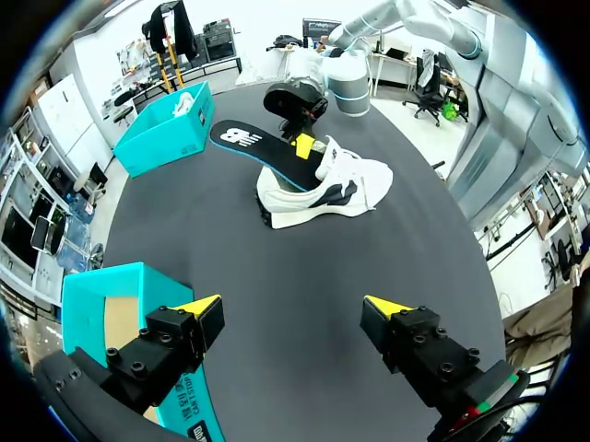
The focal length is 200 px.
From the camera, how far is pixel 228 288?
1.019 ft

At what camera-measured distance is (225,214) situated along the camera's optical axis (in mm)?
391

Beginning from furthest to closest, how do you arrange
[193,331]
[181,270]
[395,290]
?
[181,270], [395,290], [193,331]

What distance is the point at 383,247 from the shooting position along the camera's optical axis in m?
0.339

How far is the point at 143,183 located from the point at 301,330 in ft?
1.967

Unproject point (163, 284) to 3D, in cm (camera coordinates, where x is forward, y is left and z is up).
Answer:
(22.4, 18.5, -8.3)

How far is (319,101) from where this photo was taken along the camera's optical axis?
1.004ft

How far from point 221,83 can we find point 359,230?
328.2cm

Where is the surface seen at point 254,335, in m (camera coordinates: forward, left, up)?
(0.269, 0.061, -0.174)

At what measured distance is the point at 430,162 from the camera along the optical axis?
1.563 metres

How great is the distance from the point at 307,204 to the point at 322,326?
0.207m

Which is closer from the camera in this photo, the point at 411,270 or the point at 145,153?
the point at 411,270

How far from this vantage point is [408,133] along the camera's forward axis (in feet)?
5.962

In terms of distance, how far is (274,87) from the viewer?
0.967 feet

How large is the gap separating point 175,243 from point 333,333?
0.351 meters

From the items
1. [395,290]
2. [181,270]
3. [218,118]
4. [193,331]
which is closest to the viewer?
[193,331]

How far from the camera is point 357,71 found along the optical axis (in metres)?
0.333

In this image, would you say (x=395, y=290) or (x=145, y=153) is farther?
(x=145, y=153)

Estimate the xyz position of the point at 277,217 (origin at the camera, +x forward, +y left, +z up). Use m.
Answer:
(0.363, 0.031, 0.015)

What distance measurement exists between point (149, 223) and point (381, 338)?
0.510 meters

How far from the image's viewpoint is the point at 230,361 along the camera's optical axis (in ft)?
0.805

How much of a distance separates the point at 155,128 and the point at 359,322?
0.659m

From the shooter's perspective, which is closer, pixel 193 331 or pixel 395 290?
pixel 193 331
